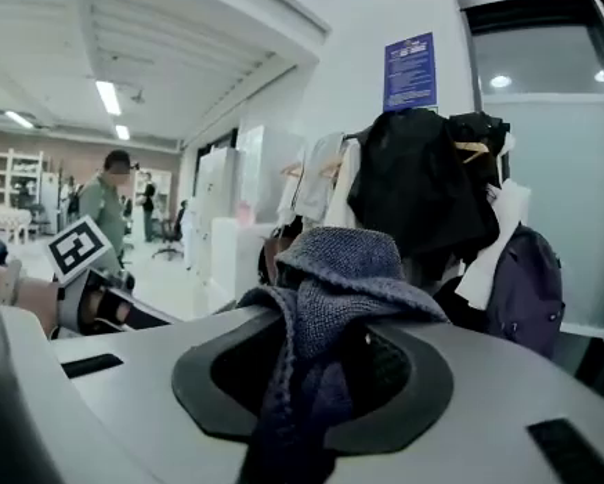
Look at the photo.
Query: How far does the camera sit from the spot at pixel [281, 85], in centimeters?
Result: 167.6 cm
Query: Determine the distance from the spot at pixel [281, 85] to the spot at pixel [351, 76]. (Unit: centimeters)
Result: 93.9 cm
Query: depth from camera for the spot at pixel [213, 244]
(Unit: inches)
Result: 63.1 in
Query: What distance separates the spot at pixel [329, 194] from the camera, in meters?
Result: 0.906 m
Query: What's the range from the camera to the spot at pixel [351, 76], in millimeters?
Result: 1061 mm
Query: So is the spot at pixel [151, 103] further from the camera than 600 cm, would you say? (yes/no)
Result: No
